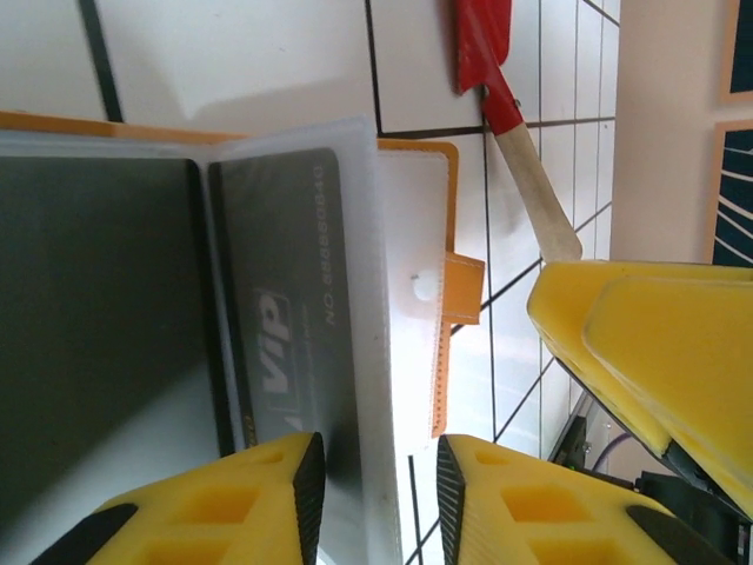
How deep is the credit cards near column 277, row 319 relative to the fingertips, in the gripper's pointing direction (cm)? 1.9 centimeters
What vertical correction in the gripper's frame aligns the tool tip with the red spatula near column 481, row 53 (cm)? Up 7.3 centimeters
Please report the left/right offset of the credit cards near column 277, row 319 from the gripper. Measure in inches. Left 0.9 inches
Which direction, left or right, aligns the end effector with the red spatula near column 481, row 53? Right
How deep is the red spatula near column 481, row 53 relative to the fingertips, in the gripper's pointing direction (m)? 0.185 meters
